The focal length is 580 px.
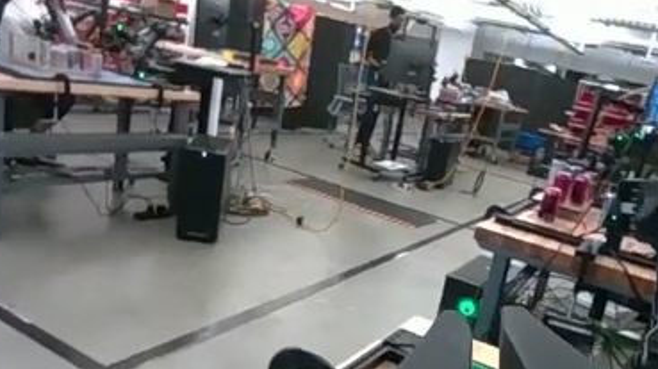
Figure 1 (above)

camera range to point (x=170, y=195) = 4.01 m.
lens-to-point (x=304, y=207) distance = 4.95 m.
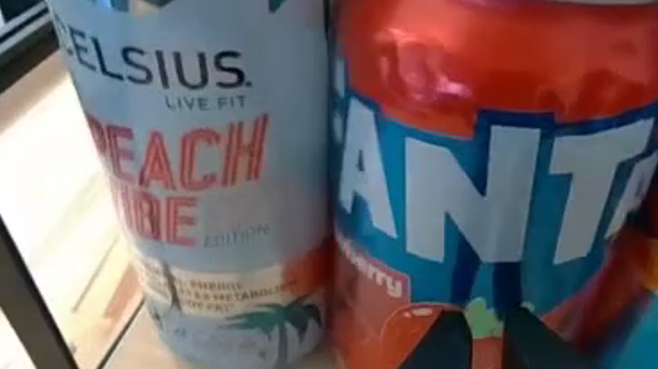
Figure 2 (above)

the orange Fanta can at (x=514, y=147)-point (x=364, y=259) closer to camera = The orange Fanta can at (x=514, y=147).
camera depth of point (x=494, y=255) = 0.10 m.
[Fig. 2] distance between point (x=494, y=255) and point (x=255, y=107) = 0.05 m.
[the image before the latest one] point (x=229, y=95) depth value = 4.95 m.
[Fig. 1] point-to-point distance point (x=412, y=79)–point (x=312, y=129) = 1.36 m.
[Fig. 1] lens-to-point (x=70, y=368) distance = 2.27 m.
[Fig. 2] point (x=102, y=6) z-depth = 0.10 m.
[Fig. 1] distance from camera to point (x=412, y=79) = 5.85 m.
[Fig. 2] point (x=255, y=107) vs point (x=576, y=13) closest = Point (x=576, y=13).
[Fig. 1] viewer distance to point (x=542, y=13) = 5.23 m.
